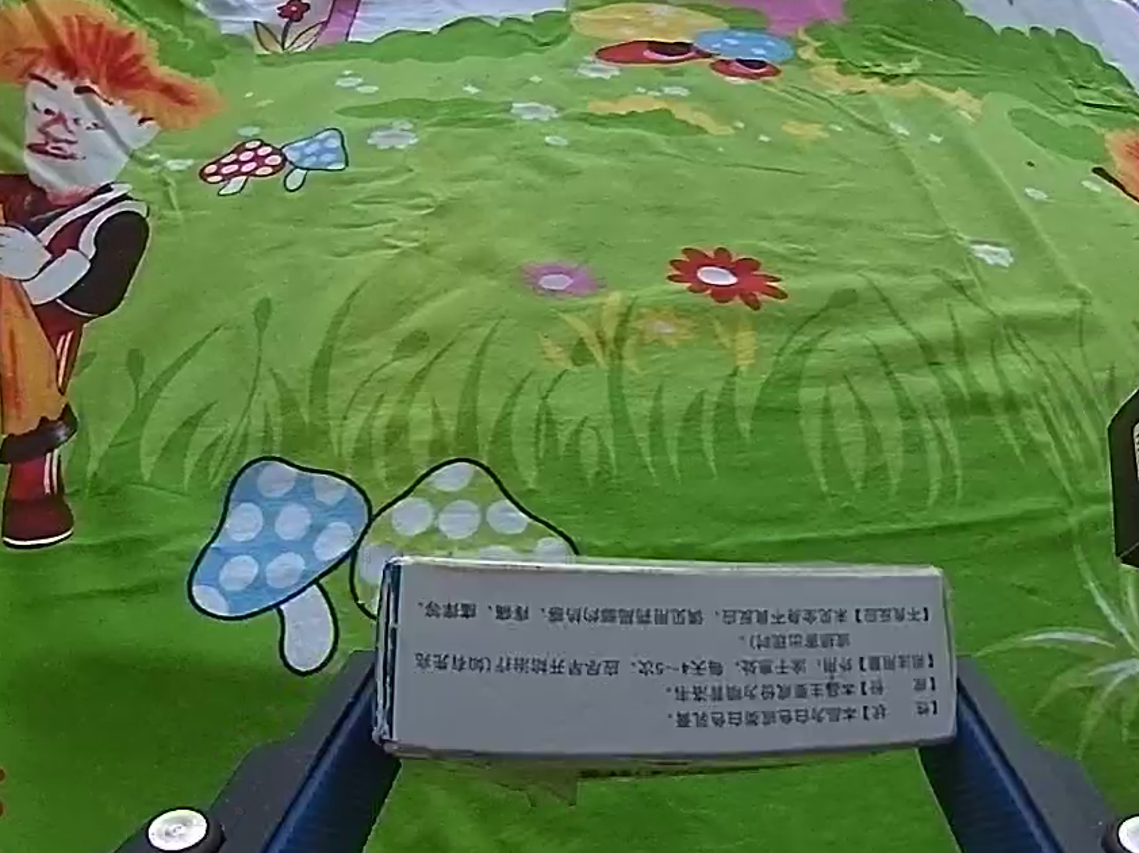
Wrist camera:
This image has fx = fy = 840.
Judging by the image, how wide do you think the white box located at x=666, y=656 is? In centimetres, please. 2.4
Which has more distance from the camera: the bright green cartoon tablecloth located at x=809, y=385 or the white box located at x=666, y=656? bright green cartoon tablecloth
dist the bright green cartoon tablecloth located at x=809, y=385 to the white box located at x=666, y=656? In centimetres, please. 18.7
